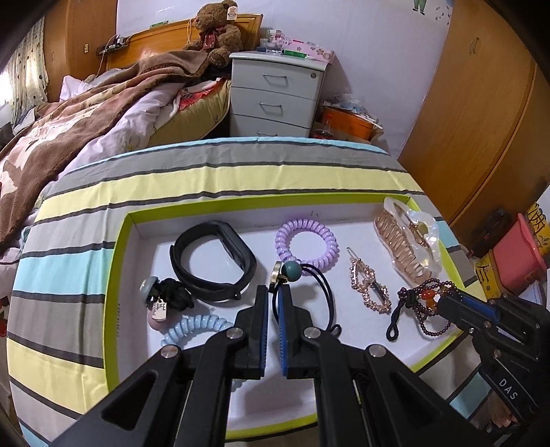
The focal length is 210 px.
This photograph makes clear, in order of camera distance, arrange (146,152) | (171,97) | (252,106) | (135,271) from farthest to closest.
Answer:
(252,106)
(171,97)
(146,152)
(135,271)

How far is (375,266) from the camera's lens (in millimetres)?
174

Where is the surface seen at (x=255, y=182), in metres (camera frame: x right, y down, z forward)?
(-0.018, -0.059, 0.223)

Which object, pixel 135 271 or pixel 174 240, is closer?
pixel 135 271

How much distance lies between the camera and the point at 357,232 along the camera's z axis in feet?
0.637

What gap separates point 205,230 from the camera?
6.32 inches

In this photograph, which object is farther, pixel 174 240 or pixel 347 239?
pixel 347 239

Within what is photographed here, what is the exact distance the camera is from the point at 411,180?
11.31 inches

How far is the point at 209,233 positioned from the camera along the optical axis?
164mm

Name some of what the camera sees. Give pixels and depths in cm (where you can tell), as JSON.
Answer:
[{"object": "band", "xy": [212, 266]}, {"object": "hair tie", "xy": [323, 285]}, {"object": "cloth", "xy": [78, 220]}, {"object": "clip", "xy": [407, 242], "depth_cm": 15.5}, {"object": "tray", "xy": [120, 260], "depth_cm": 12.0}]

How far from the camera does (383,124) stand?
107.9 cm

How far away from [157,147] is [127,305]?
22.7cm

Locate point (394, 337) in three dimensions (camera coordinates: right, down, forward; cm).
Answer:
(9.5, 7.9, 13.1)

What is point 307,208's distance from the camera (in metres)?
0.179

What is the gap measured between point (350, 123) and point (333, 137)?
0.125m

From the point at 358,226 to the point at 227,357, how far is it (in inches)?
6.92

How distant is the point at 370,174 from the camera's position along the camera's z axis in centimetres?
27.0

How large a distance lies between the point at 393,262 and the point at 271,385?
0.150 metres
